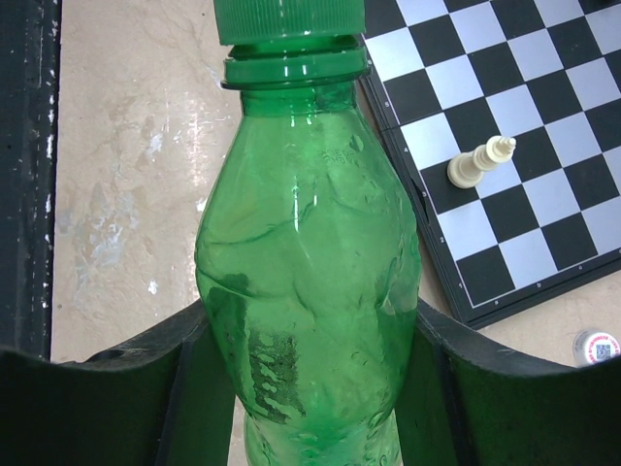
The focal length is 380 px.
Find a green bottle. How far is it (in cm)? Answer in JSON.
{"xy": [309, 261], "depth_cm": 7.7}
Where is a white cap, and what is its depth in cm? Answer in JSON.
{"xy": [596, 347], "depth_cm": 28.4}
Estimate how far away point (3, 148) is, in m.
0.277
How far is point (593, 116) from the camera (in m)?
0.292
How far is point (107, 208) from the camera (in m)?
0.281
